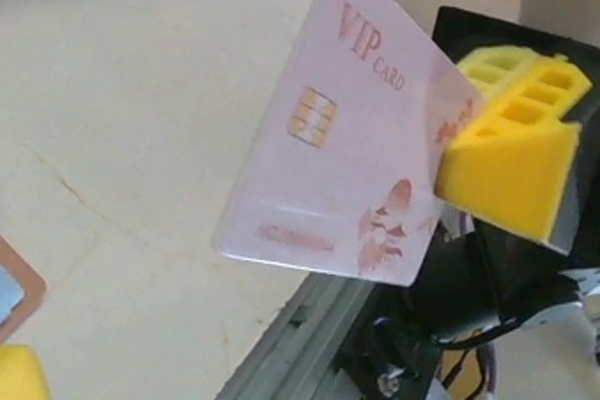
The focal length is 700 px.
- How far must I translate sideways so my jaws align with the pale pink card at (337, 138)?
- 1.0cm left, roughly.
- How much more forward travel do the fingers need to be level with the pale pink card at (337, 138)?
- 4.8cm in the pointing direction.
